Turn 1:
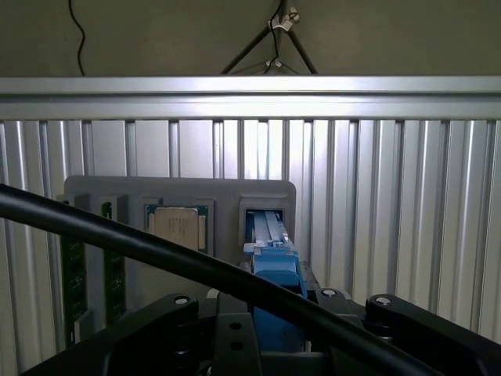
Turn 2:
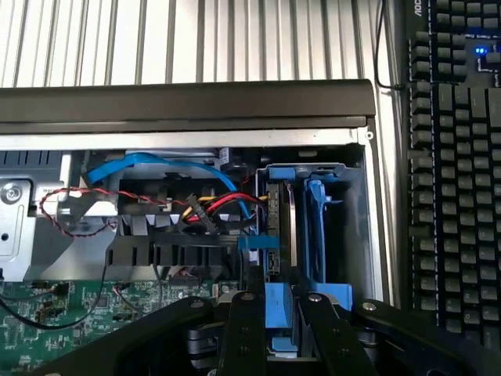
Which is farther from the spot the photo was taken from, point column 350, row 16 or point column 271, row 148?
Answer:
point column 350, row 16
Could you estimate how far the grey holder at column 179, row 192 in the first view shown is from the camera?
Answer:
~10.6 in
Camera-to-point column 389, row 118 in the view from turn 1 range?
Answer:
~10.7 in
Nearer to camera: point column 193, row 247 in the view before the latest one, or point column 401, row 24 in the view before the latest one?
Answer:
point column 193, row 247 in the view before the latest one
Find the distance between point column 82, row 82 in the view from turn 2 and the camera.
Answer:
~15.7 in
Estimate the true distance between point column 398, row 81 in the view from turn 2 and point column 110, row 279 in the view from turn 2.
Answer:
~16.1 in
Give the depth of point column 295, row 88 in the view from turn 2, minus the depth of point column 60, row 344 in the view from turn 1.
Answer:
-3.9 in
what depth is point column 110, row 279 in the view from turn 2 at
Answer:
~13.3 in
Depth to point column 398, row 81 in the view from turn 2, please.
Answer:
~14.7 in
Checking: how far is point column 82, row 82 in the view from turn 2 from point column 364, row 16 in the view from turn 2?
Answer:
~14.9 in
